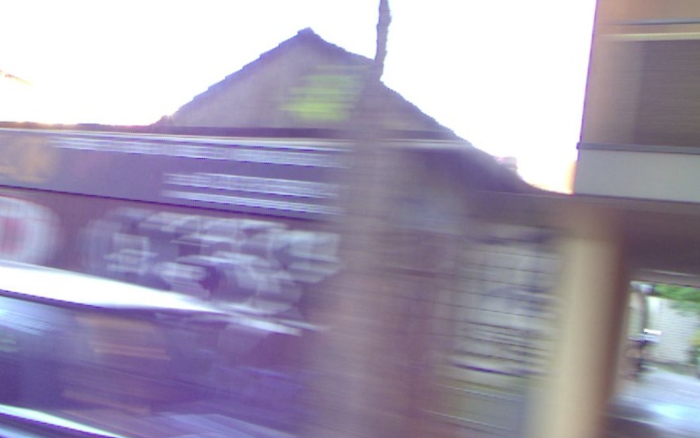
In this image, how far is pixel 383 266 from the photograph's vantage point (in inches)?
221

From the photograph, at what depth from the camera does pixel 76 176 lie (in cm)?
759

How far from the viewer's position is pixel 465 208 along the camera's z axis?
8978mm

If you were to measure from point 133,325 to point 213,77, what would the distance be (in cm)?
1119

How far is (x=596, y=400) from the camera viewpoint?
36.1ft

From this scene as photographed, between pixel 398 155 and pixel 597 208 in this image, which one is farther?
pixel 597 208

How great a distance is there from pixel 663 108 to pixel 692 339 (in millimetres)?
28231

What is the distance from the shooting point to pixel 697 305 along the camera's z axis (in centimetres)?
3685

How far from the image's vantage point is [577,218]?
357 inches

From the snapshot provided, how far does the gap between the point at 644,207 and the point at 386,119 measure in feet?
13.8

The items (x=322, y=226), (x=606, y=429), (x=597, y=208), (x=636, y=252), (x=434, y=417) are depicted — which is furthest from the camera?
(x=636, y=252)

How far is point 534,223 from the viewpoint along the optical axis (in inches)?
369

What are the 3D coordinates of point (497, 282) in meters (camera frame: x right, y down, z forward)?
(1.52, 0.67, 9.41)

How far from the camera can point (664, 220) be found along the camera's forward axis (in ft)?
32.1

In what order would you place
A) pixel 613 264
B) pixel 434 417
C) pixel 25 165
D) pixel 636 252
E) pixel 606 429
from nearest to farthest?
pixel 434 417, pixel 25 165, pixel 613 264, pixel 606 429, pixel 636 252

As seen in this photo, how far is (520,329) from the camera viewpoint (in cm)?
926

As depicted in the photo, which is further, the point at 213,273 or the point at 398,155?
the point at 213,273

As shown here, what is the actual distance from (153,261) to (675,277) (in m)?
13.1

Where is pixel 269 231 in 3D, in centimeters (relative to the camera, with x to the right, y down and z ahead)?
(-68, 10, 691)

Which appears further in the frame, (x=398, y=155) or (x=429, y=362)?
(x=429, y=362)

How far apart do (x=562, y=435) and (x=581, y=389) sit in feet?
1.55

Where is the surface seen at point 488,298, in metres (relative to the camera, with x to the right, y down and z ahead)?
(1.43, 0.83, 9.38)

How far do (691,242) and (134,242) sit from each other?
7360mm
